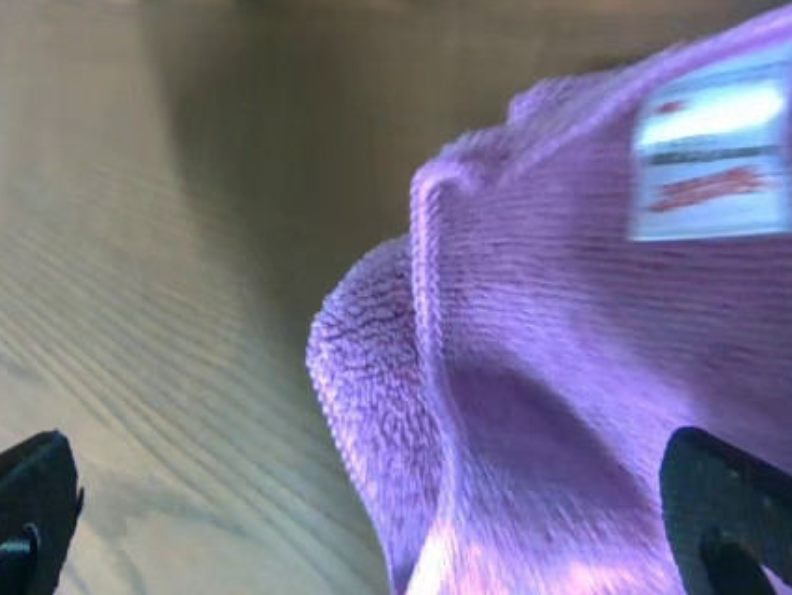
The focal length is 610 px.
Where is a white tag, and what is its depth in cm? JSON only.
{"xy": [710, 150], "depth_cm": 10.8}
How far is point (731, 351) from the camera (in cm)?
10.8
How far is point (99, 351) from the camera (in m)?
0.261
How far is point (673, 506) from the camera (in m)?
0.092
